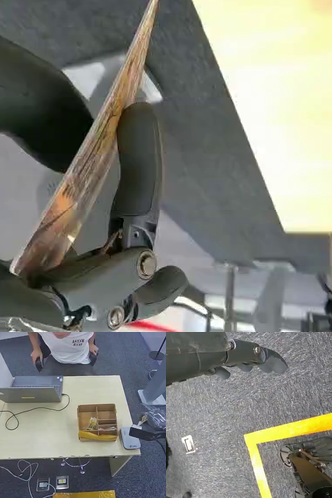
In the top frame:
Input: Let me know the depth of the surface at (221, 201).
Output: 2.44 meters
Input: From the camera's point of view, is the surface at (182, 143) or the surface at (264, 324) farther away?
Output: the surface at (264, 324)
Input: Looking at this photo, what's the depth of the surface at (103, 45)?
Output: 1.33 meters
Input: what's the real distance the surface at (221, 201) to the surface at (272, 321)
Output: 1.44 meters
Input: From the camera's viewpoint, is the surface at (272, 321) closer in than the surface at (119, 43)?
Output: no
